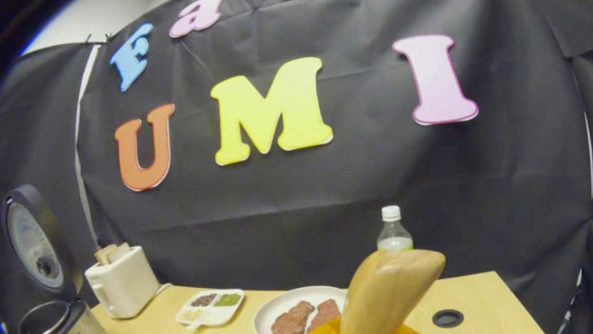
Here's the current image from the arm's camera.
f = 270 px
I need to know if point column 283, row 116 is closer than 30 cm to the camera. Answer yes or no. no
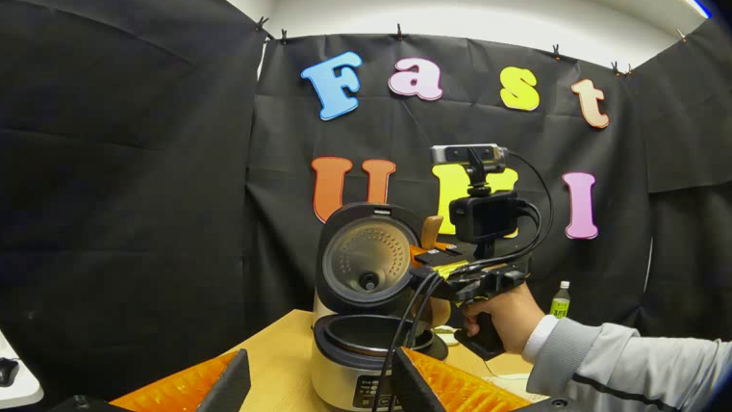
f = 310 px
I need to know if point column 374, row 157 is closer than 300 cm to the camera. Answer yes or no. yes
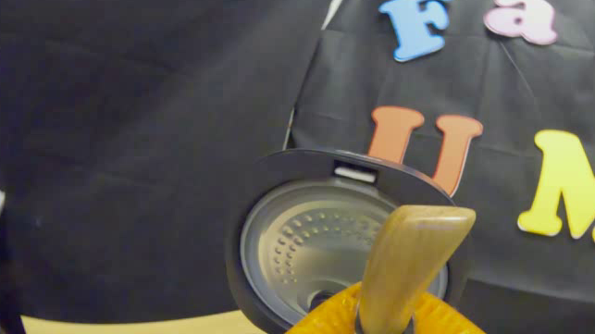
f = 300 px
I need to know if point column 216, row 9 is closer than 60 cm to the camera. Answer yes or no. no
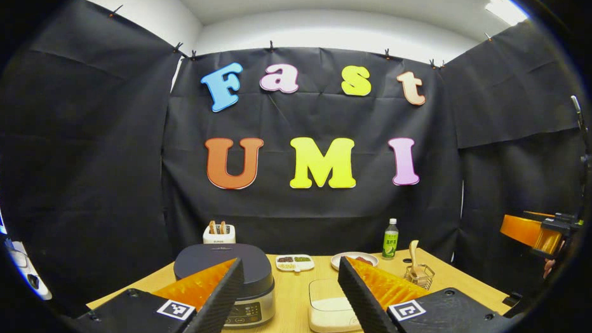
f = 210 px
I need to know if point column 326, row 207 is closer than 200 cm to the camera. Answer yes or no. yes
